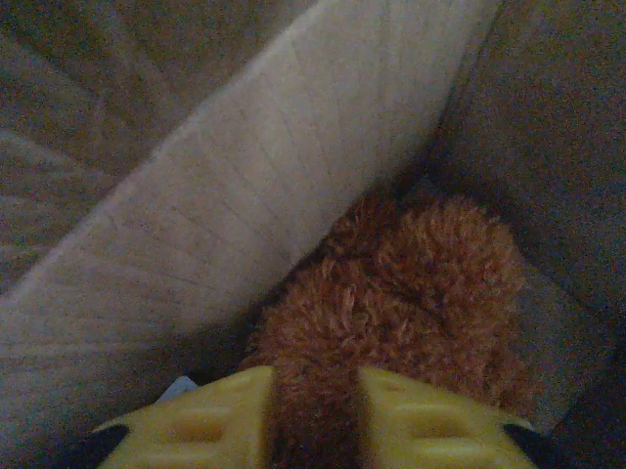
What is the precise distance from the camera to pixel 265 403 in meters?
0.079

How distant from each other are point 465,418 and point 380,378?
0.061 feet

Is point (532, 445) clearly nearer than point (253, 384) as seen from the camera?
Yes

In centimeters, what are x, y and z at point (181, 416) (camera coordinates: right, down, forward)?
(-2.4, 3.3, 7.0)

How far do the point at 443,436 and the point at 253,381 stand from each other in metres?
0.039

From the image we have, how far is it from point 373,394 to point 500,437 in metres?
0.024

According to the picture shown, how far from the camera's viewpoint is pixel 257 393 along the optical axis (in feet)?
0.248

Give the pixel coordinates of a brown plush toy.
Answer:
(411, 283)

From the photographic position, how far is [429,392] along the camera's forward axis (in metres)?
0.076

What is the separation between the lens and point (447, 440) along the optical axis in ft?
0.197

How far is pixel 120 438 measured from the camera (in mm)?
61

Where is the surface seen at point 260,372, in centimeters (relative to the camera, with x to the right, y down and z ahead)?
(-1.2, 2.9, 8.4)

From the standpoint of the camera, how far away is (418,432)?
0.070 m

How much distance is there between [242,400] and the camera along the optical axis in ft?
0.239

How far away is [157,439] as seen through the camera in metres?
0.062

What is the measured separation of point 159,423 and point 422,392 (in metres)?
0.049
